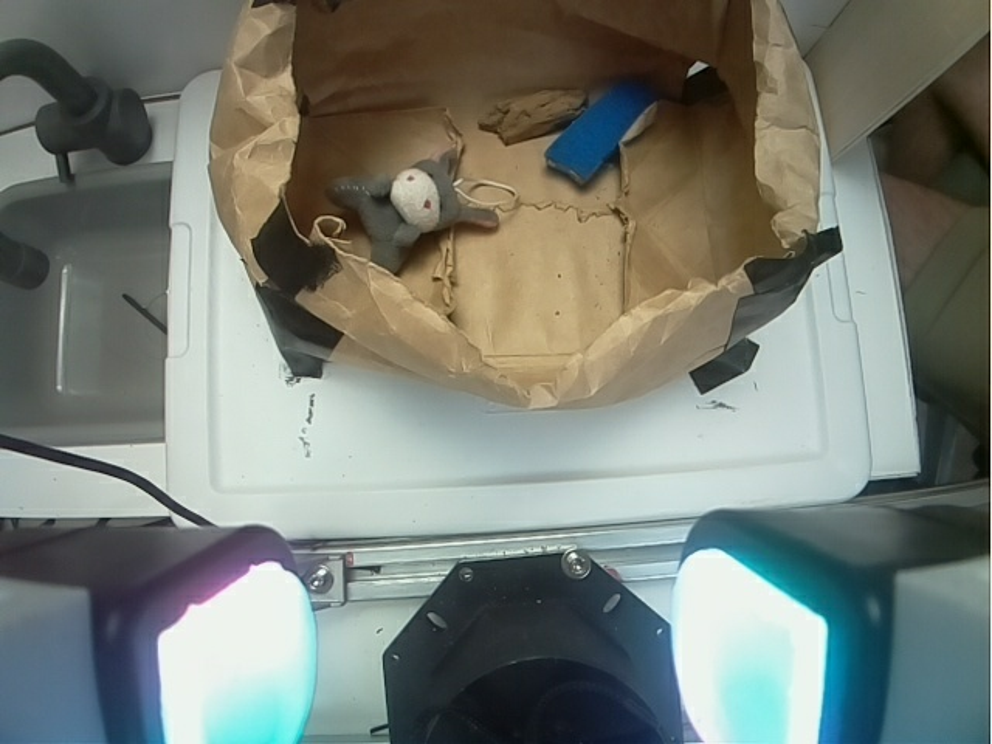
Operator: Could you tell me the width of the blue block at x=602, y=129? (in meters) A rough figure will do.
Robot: Roughly 0.03 meters
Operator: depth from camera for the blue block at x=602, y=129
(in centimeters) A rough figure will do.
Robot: Roughly 28 centimeters
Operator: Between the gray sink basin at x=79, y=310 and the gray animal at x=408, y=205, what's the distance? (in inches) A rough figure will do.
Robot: Roughly 9 inches
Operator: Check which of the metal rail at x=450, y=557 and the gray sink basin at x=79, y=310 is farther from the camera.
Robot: The gray sink basin
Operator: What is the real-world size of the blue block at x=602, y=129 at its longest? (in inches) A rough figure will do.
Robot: Roughly 3 inches
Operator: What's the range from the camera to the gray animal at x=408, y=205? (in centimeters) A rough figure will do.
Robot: Roughly 26 centimeters
